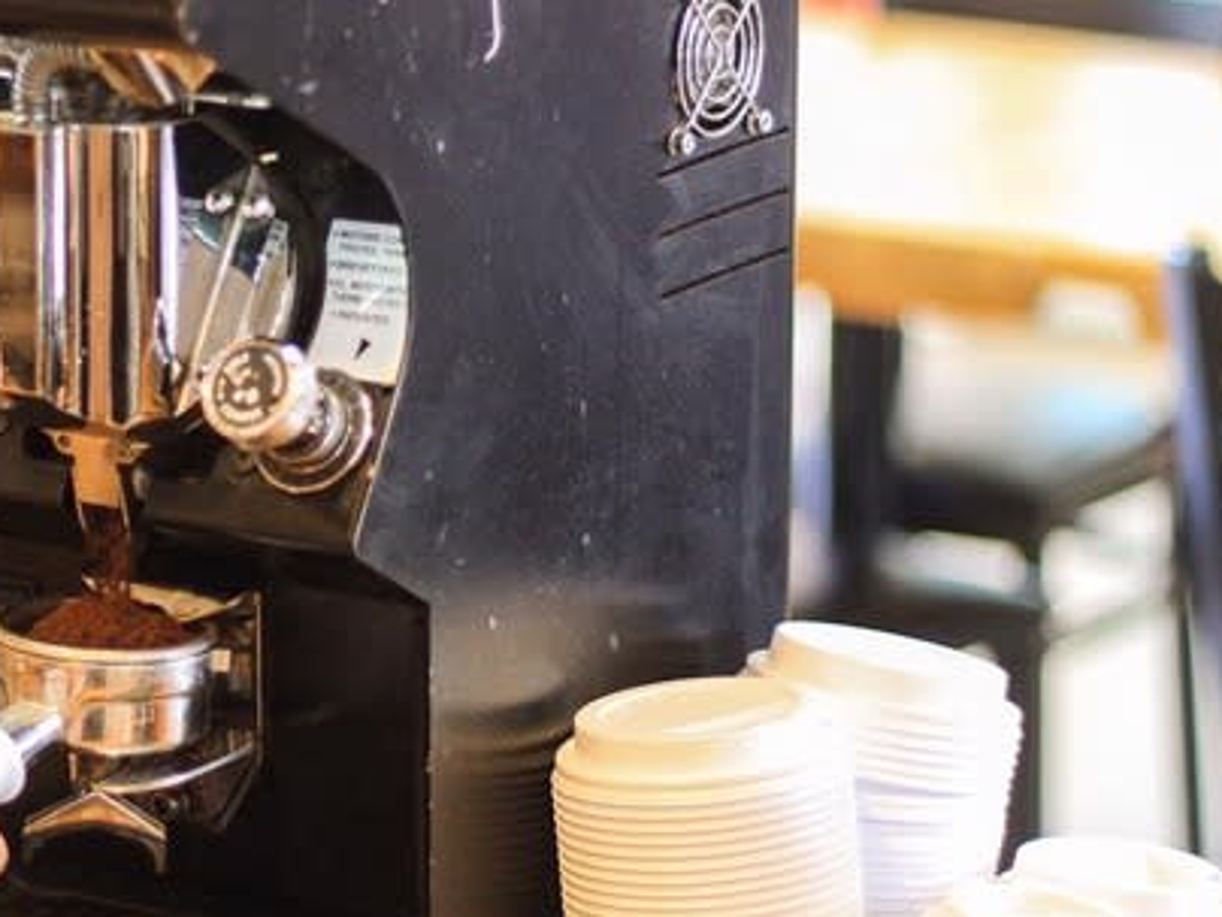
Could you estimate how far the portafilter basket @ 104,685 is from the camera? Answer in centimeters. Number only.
172.7

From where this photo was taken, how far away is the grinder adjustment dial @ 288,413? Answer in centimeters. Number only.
166.9

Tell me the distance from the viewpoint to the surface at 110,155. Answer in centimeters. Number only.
166.9

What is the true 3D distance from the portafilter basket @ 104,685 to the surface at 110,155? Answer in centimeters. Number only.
17.8

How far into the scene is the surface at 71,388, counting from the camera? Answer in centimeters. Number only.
170.9

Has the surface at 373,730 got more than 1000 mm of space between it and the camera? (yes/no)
yes

